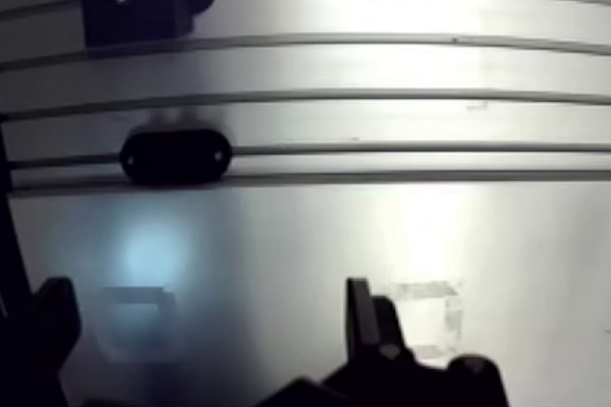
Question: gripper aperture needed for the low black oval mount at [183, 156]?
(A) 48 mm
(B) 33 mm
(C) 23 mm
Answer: A

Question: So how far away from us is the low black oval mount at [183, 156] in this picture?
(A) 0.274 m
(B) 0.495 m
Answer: B

